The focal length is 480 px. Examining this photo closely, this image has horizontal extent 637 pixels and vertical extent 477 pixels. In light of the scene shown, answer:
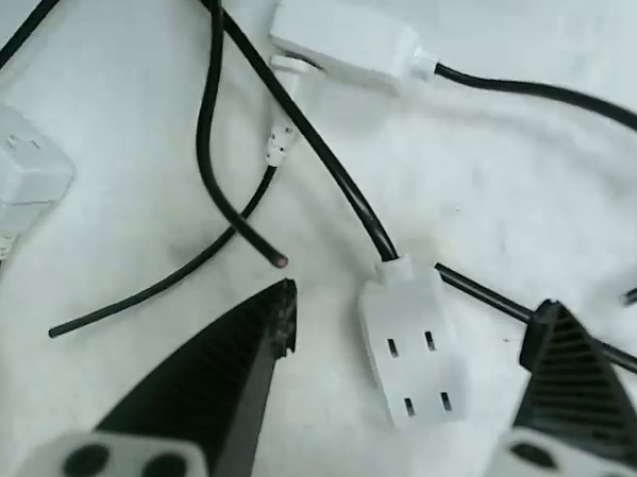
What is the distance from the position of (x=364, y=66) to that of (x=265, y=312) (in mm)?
98

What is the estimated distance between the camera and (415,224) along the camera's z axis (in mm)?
180

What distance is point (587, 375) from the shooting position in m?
0.096

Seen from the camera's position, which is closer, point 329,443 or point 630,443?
point 630,443

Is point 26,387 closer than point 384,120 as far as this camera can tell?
No

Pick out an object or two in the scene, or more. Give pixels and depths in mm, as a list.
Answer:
- white outlet block (415, 368): 165 mm

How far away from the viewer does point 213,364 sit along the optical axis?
0.321 ft

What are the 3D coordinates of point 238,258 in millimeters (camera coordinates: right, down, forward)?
(-34, 9, 208)

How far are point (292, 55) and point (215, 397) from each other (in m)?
0.147

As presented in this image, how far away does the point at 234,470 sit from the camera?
8.6 cm

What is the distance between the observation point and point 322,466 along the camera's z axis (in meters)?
0.198

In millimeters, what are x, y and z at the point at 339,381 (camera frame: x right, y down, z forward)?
(8, 57, 194)

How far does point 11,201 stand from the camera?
0.714 ft

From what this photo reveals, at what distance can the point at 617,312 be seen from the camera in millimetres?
160

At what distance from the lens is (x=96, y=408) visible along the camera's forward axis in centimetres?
24.1

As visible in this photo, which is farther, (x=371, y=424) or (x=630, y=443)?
(x=371, y=424)

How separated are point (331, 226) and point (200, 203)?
63mm

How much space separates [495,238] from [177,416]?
127 millimetres
